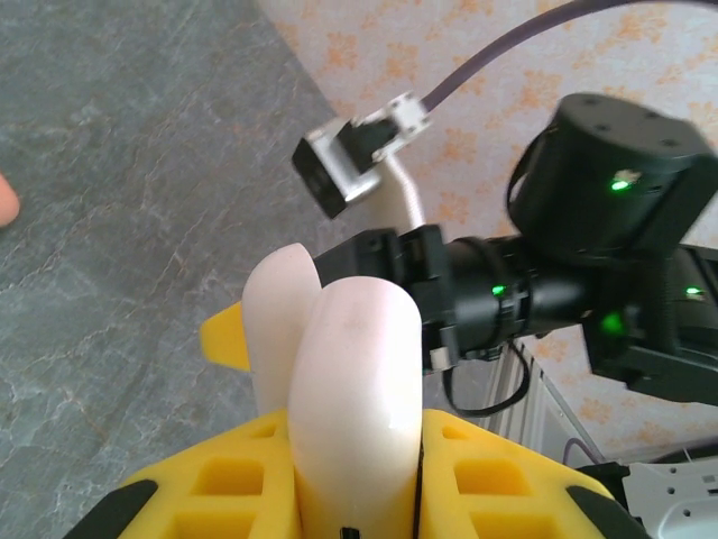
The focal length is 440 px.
How much deeper does the surface at (657,38) sit in the image than the surface at (319,131)? -> ~27.8 cm
distance the case at (357,371) and the surface at (194,428) -> ~27.2 cm
Of the case at (357,371) and the surface at (346,208), which is a longer way from the camera? -> the surface at (346,208)
When you look at this photo, can you tell me which of the two, the surface at (26,425) or the surface at (31,191), is positioned farther away from the camera that took it? -> the surface at (31,191)
closer to camera: the surface at (65,407) or the surface at (194,428)? -> the surface at (65,407)
How far would I have to move to get from the surface at (346,208) to the surface at (26,425) in a straight line? -> ~20.4 cm
